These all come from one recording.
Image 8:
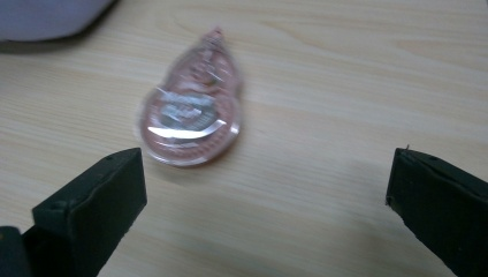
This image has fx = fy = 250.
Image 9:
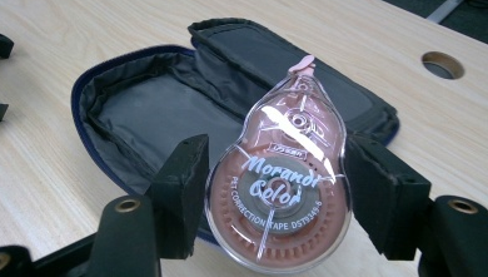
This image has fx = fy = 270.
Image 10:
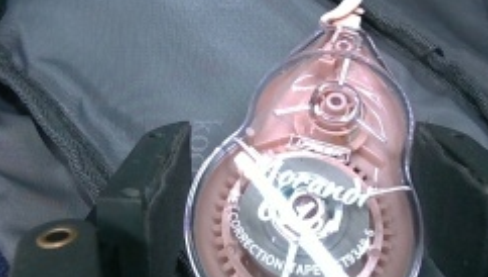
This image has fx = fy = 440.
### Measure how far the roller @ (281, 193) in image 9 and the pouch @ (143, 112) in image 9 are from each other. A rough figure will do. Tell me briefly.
Around 205 millimeters, point to point.

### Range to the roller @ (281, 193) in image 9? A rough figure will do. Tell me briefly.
79 millimeters from the camera.

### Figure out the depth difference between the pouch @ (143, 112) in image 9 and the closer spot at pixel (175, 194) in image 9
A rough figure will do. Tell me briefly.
My estimate is 183 millimeters.

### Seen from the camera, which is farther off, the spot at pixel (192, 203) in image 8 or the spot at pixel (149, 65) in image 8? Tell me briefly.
The spot at pixel (149, 65) in image 8, I'd say.

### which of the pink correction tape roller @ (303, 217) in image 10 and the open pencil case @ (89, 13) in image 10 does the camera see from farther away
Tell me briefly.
I'd go with the open pencil case.

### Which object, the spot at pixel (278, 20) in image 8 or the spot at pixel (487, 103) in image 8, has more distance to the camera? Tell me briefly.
the spot at pixel (278, 20) in image 8

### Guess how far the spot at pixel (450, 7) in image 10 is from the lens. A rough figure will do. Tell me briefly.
That's 121 millimeters.

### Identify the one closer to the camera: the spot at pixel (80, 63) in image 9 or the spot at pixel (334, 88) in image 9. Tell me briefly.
The spot at pixel (334, 88) in image 9, it seems.

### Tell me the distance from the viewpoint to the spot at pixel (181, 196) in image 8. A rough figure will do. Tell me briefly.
I'd say 118 millimeters.

